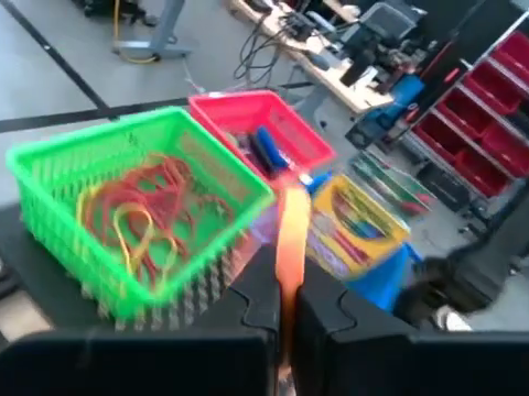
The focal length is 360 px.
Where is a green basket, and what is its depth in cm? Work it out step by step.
Pixel: (58, 165)
Edges: (73, 133), (204, 268)
Apparent span = √((204 − 73)² + (268 − 133)²) = 188 px
Physical span ≈ 11.6 cm
Distance = focal length × physical span / apparent span = 360 × 11.6 / 188 = 22.2 cm
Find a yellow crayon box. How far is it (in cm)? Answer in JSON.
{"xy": [357, 234], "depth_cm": 29.1}
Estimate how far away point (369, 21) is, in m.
2.37
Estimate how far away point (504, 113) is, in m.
3.37
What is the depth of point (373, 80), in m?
2.06
